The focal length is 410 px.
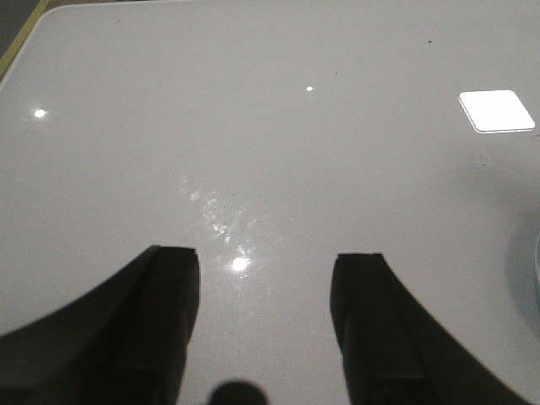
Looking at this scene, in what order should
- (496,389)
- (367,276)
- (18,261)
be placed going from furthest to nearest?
1. (18,261)
2. (367,276)
3. (496,389)

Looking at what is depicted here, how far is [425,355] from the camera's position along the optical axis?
0.249 feet

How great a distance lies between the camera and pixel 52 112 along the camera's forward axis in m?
0.545

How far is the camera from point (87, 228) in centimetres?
42.1

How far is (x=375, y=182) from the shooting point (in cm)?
44.9

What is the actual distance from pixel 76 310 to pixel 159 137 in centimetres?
44.6

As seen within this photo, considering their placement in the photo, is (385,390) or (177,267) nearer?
(385,390)

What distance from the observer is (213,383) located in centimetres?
32.1

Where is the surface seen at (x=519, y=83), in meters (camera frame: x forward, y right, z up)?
(0.554, 0.330, 0.134)

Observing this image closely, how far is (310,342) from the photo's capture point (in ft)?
1.111

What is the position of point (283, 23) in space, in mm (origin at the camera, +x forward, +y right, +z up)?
(678, 21, 262)

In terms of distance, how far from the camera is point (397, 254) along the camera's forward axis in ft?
1.279

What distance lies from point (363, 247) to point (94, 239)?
26.3 cm

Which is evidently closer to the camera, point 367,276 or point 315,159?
point 367,276

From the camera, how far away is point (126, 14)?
713mm

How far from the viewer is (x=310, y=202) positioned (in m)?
0.433

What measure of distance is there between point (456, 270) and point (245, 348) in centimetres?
20.1

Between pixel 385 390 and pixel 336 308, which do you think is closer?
pixel 385 390

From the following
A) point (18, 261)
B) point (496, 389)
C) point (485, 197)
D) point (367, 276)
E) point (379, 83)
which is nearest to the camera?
point (496, 389)

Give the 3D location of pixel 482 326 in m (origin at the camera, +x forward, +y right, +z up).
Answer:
(0.344, 0.174, -0.117)

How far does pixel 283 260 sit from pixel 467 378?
32.3cm

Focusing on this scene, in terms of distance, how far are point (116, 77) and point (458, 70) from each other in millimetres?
479

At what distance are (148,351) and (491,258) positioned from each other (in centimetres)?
38.2
